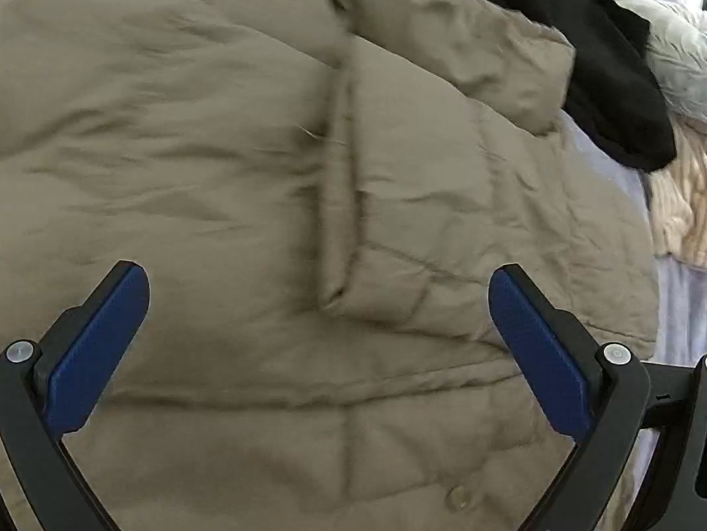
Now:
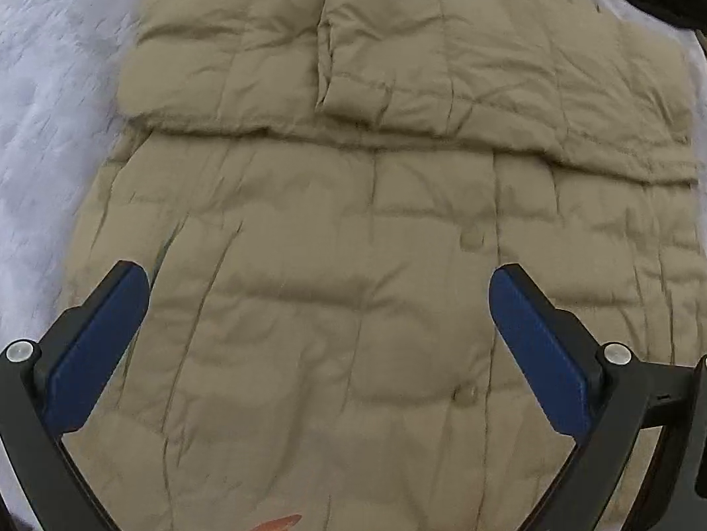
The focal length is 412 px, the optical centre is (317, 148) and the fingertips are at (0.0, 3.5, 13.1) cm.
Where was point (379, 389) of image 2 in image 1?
out of view
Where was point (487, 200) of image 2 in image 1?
[481, 450]
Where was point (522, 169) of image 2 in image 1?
[515, 396]
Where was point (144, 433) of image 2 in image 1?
out of view
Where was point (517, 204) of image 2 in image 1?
[504, 438]
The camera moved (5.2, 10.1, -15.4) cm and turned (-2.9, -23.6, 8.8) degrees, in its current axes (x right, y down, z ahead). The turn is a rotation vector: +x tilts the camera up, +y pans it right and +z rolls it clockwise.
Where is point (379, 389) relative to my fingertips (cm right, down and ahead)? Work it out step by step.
Match in image 1: out of view, so can't triangulate
Depth ≈ 21.8 cm
Right of the camera ≈ 3.8 cm
Down from the camera ≈ 14.7 cm
Offset = (right, down, depth) - fingertips = (3.8, 14.7, 21.8) - (0.0, 3.5, 13.1) = (3.8, 11.2, 8.7) cm
Would closing now pinch that exact spot? no
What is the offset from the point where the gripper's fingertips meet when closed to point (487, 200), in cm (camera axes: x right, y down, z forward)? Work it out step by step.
Match in image 1: (481, 450)
Lens distortion: too large to triangulate
Depth ≈ 27.6 cm
Right of the camera ≈ 12.2 cm
Down from the camera ≈ 3.7 cm
Offset = (right, down, depth) - fingertips = (12.2, 3.7, 27.6) - (0.0, 3.5, 13.1) = (12.2, 0.2, 14.5) cm
Would closing now pinch that exact spot? no
